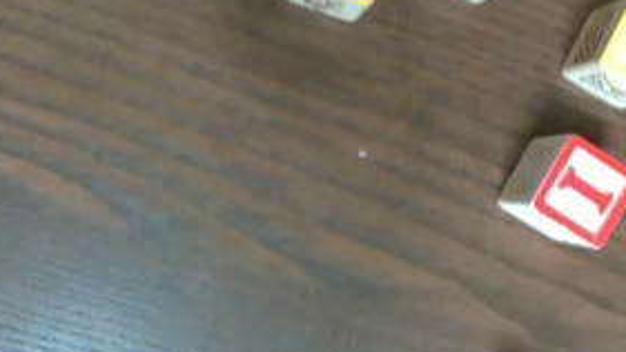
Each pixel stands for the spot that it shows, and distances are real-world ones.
> If I drew a straight line from point <197, 217> to point <549, 47>, how long would it be? Reply in plain English.
Just about 15.2 centimeters.
> What distance is point <393, 348> from the camera at? Reply in plain English.
It's 28.4 centimeters away.
> From where this photo was taken, how far away is point <549, 47>? Reply in plain English.
Close to 29.2 centimeters.
> quick q: point <388, 197> under 10 centimeters from the cam?
No
> Range to point <18, 310>? Reply in plain English.
26.2 centimeters or so.
> Any idea how far point <388, 197> is from point <266, 281>? Reply in plain English.
5.7 centimeters or so.
> Distance, point <18, 310> to point <313, 339>? Reply in plain English.
About 11.2 centimeters apart.
> depth from camera for point <266, 281>
Reply in plain English.
27.6 centimeters or so.
